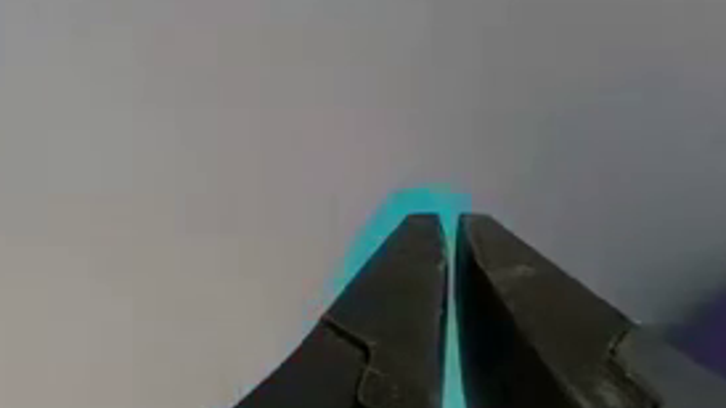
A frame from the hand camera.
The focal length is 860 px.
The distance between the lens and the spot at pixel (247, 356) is 19.0 centimeters.
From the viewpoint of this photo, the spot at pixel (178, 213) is 18.1 centimeters away.
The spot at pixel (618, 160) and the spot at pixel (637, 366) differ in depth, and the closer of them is the spot at pixel (637, 366).
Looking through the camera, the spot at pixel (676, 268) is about 16.2 centimeters away.
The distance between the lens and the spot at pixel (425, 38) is 15.6 centimeters.
